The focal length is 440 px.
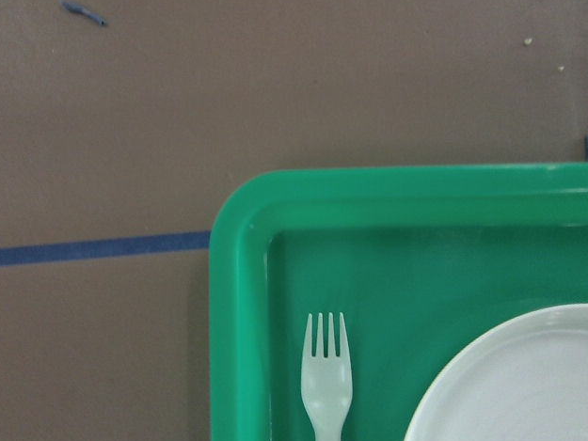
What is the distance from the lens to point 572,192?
0.200 m

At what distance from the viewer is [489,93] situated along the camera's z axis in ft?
0.804

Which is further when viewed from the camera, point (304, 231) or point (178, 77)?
point (178, 77)

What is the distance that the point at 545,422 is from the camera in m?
0.213

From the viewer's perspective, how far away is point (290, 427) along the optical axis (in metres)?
0.223

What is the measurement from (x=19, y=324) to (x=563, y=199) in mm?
294

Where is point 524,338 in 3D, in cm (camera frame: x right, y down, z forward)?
(11.3, 5.8, 21.4)

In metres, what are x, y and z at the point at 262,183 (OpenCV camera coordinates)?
(-0.015, -0.017, 0.208)

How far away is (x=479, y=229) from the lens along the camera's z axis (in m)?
0.232

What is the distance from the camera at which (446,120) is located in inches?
9.61

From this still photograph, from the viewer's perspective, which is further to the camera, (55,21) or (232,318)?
(55,21)

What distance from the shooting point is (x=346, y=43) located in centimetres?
25.2

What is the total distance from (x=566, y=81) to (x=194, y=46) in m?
0.213

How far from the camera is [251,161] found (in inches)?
9.72

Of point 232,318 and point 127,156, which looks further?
point 127,156

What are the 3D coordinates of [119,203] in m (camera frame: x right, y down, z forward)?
(-0.100, -0.010, 0.250)

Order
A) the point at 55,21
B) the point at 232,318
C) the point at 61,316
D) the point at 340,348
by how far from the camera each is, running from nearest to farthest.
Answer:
the point at 232,318 → the point at 340,348 → the point at 61,316 → the point at 55,21

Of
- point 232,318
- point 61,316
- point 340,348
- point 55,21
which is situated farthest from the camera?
point 55,21

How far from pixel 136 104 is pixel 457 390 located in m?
0.233

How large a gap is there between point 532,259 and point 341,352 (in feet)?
0.365

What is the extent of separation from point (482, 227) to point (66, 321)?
0.234 metres

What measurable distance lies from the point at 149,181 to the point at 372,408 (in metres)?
0.173

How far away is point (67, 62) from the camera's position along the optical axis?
0.263 metres
